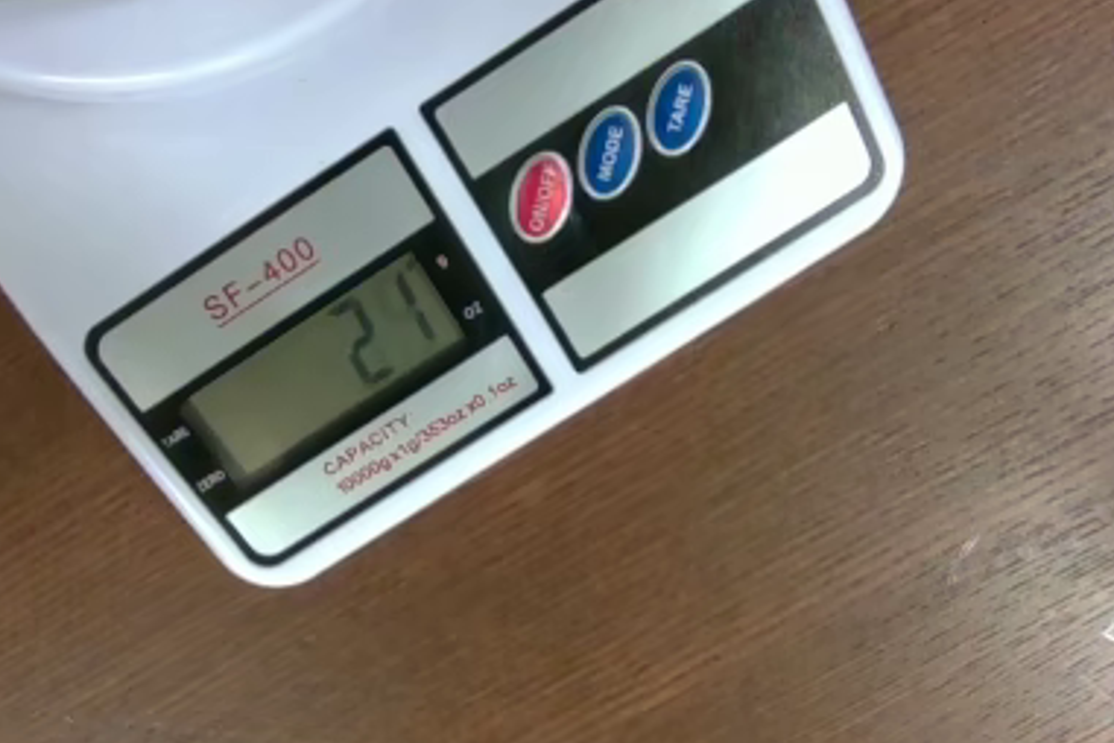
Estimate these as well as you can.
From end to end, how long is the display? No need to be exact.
approximately 2 inches
